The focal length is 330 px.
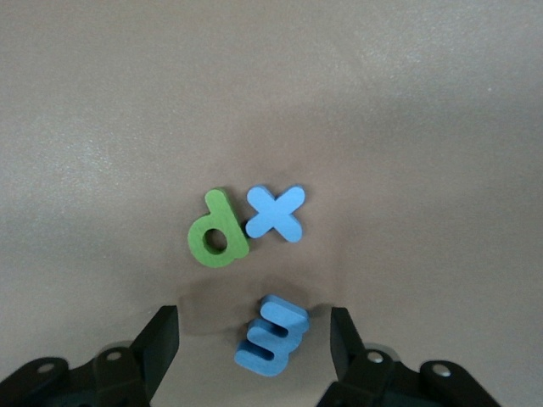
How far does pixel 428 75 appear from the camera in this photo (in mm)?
135

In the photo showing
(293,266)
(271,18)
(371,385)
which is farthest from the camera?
(293,266)

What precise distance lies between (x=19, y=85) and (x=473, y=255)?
0.21 meters

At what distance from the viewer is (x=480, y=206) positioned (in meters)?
0.15

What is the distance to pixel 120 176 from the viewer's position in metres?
0.14

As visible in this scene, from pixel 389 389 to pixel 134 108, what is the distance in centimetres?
14.1

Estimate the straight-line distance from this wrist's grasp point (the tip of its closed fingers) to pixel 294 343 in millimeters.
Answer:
24

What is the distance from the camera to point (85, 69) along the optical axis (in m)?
0.14

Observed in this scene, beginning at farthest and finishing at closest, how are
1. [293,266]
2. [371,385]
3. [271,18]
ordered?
[293,266]
[271,18]
[371,385]

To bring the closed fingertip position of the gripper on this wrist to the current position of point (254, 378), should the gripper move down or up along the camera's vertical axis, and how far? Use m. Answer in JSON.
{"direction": "down", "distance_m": 0.023}

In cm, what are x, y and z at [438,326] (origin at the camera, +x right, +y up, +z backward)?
(7.9, -5.8, -15.7)

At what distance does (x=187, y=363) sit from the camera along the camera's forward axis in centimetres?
16.1

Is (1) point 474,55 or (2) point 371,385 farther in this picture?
(1) point 474,55

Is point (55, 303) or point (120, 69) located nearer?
point (120, 69)

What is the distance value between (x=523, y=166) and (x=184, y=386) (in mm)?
189

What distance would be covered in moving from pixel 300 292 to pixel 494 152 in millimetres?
105

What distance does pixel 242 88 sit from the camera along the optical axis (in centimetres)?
13.6

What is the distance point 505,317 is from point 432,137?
0.10 meters

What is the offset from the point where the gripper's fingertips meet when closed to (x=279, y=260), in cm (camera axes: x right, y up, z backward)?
(1.3, 3.8, 1.3)

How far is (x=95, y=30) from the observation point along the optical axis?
0.13 metres

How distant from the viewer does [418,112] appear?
13.8 cm

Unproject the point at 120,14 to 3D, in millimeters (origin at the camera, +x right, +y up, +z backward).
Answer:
(-62, 77, -131)

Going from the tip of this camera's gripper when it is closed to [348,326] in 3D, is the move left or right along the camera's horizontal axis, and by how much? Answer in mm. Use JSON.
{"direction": "right", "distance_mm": 41}

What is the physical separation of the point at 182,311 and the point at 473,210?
0.14 meters

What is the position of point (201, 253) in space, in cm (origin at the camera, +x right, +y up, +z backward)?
(-3.2, -2.0, -14.3)

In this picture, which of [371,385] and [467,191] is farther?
[467,191]

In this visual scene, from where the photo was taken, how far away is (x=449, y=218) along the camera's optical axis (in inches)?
5.78
